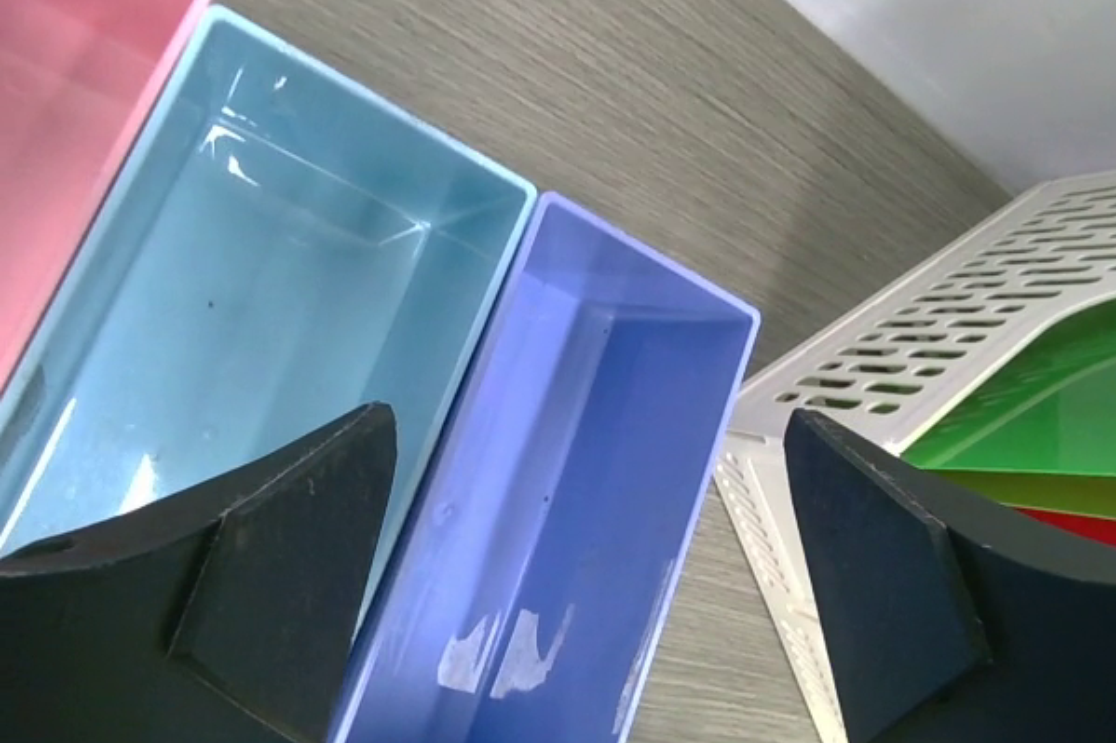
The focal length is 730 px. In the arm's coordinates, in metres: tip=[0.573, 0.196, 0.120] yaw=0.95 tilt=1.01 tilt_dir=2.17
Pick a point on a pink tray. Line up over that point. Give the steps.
Pink tray: pixel (101, 0)
Spot straight below the gripper: (449, 403)
Error right in the image ≈ -0.092 m
Error up in the image ≈ 0.094 m
Image right, in the arm's axes = (cos(yaw), sin(yaw)) = (cos(0.95), sin(0.95)) = (0.582, 0.813)
Image up, in the arm's axes = (-sin(yaw), cos(yaw)) = (-0.813, 0.582)
Move = error right × image right + error up × image up = -0.092 × (0.582, 0.813) + 0.094 × (-0.813, 0.582) = (-0.130, -0.020) m
New position = tip + move = (0.573, 0.196) + (-0.130, -0.020) = (0.443, 0.176) m
Length of the move = √((-0.130)² + (-0.020)²) = 0.132 m
Lined up before moving (within 0.02 m)? 0.132 ≥ 0.02, so no
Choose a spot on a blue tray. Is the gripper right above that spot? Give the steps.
Blue tray: pixel (507, 641)
Spot straight below the gripper: (449, 403)
Error right in the image ≈ 0.020 m
Error up in the image ≈ -0.076 m
Image right, in the arm's axes = (cos(yaw), sin(yaw)) = (cos(0.95), sin(0.95)) = (0.582, 0.813)
Image up, in the arm's axes = (-sin(yaw), cos(yaw)) = (-0.813, 0.582)
Move = error right × image right + error up × image up = 0.020 × (0.582, 0.813) + (-0.076) × (-0.813, 0.582) = (0.073, -0.028) m
New position = tip + move = (0.573, 0.196) + (0.073, -0.028) = (0.646, 0.168) m
Length of the move = √(0.073² + (-0.028)²) = 0.078 m
Lined up (within 0.02 m)? 0.078 ≥ 0.02, so no
